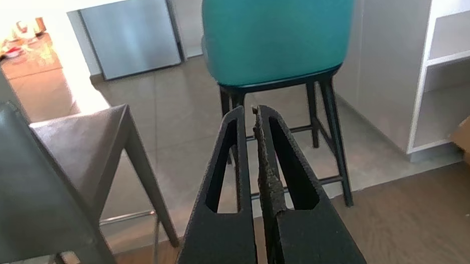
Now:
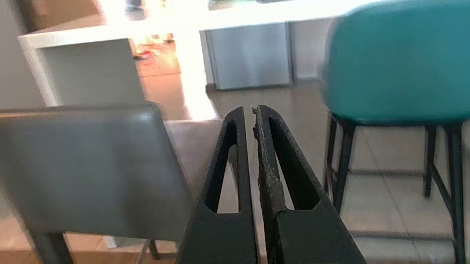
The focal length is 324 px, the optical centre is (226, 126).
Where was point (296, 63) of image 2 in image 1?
[183, 43]
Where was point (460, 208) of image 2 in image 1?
[341, 151]
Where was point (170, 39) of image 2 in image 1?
[43, 32]
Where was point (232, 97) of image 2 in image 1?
[122, 84]
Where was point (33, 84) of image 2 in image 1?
out of view
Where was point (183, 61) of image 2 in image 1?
[61, 55]
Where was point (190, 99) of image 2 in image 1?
[77, 94]
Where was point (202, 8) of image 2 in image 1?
out of view
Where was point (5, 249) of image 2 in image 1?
out of view
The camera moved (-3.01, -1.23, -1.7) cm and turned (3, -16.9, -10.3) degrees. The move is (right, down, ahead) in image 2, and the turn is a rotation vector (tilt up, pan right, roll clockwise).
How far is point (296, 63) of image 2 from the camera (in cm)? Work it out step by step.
In image 1: (183, 43)
Lens distortion: small
With the camera's turn undone = (183, 43) rotated by (-3, 16.9, 10.3) degrees = (293, 62)
Parallax in x = 293 - 296 = -3 px, too small to triangulate
Depth ~ 262.7 cm
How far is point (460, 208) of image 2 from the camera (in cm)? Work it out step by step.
In image 1: (341, 151)
Lens distortion: small
With the camera's turn undone = (341, 151) rotated by (-3, 16.9, 10.3) degrees = (456, 207)
Parallax in x = 456 - 460 = -4 px, too small to triangulate
Depth ~ 91.3 cm
